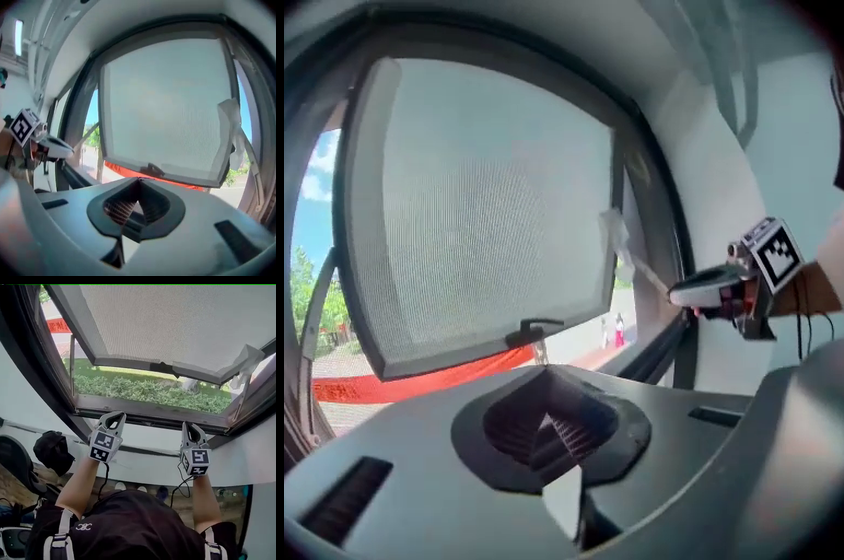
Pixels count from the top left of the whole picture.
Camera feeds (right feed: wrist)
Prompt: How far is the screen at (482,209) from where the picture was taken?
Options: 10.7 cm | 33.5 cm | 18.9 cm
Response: 33.5 cm

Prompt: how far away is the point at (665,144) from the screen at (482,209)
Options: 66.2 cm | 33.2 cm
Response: 66.2 cm

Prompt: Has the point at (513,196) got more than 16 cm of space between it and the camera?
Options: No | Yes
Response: Yes

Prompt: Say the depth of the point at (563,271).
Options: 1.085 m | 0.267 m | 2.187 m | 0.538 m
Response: 0.538 m

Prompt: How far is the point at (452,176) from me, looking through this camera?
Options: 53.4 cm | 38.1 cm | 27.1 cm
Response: 27.1 cm

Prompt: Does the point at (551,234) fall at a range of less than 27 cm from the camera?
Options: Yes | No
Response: No

